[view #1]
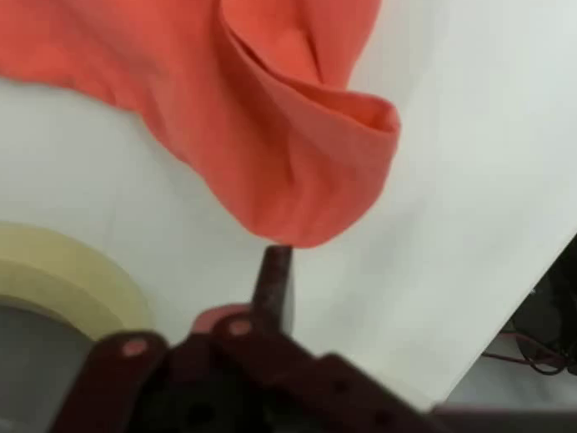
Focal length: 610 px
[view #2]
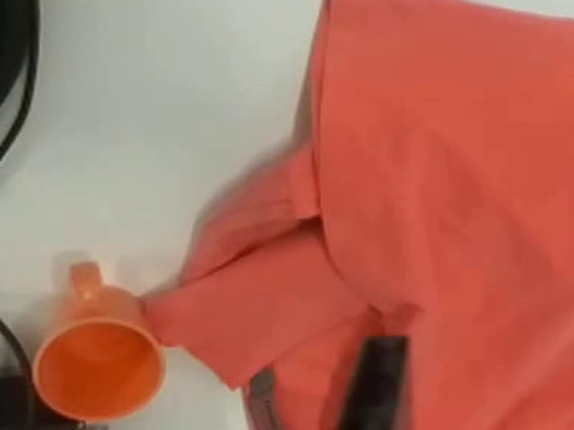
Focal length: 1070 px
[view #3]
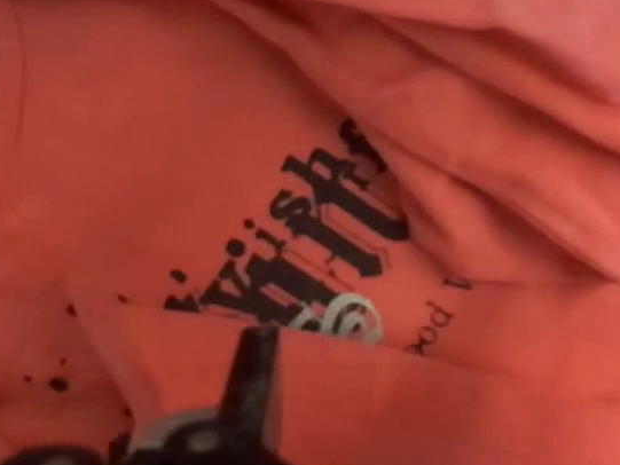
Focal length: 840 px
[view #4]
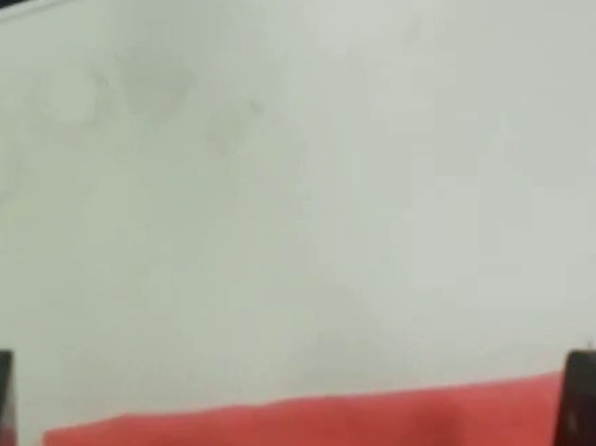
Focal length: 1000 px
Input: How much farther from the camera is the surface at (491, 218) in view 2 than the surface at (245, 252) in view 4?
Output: 28.2 cm
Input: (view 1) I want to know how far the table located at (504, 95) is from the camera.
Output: 24.1 cm
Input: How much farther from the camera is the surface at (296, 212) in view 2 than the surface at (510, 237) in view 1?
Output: 20.4 cm
